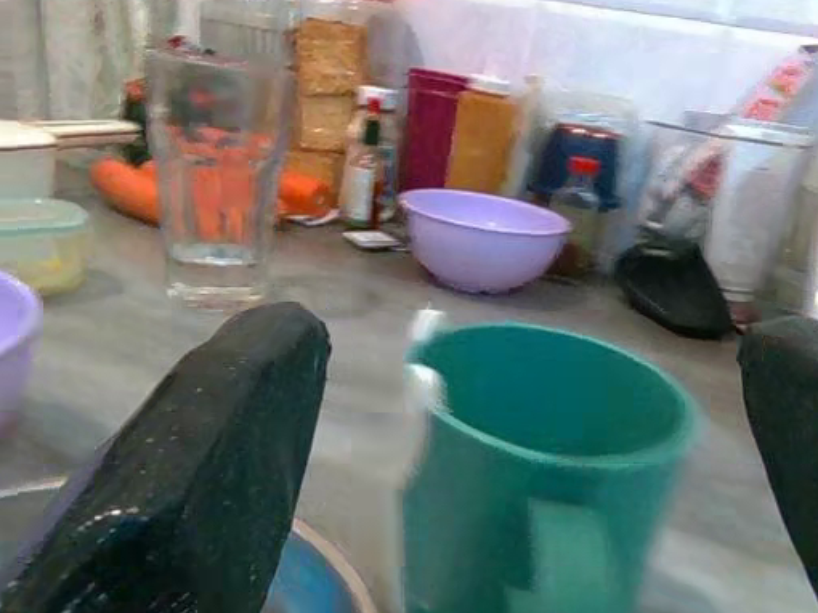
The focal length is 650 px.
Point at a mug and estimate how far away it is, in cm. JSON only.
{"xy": [546, 511], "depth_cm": 14.6}
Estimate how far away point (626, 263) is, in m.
0.55
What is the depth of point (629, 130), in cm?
59.5
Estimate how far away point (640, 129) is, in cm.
59.8
